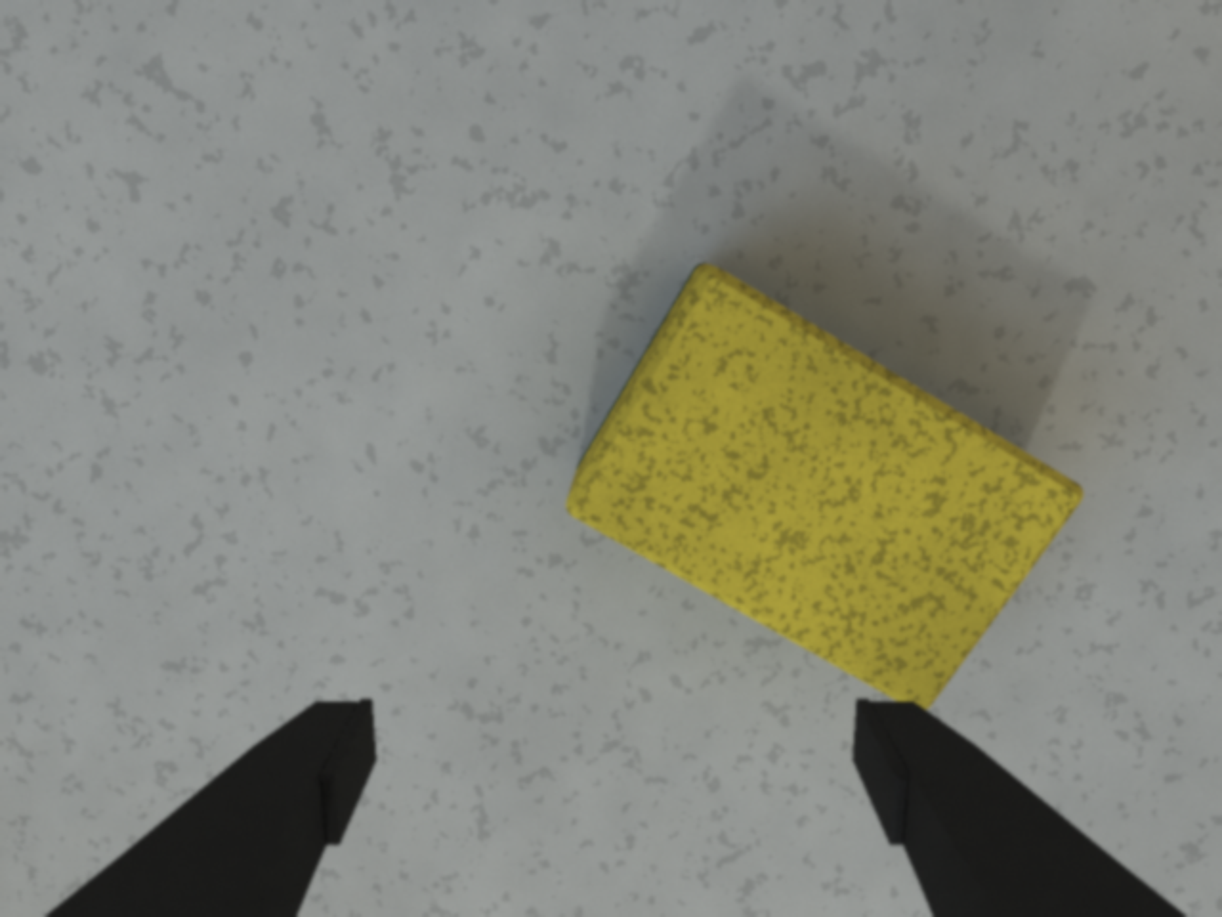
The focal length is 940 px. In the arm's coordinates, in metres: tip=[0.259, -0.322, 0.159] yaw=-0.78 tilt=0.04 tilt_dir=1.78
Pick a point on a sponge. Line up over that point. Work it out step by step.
Sponge: at (816, 490)
Where the gripper would land: (629, 507)
Gap right in the image ~ 0.038 m
Gap up in the image ~ 0.013 m
Image right, in the arm's axes = (cos(yaw), sin(yaw)) = (cos(-0.78), sin(-0.78)) = (0.711, -0.703)
Image up, in the arm's axes = (-sin(yaw), cos(yaw)) = (0.703, 0.711)
Move = gap right * image right + gap up * image up = 0.038 * (0.711, -0.703) + 0.013 * (0.703, 0.711) = (0.036, -0.017) m
Goal = tip + move = (0.259, -0.322) + (0.036, -0.017) = (0.295, -0.339) m
Distance to move = sqrt(0.036**2 + (-0.017)**2) = 0.040 m
Lined up before moving (within 0.02 m)? 0.040 >= 0.02, so no
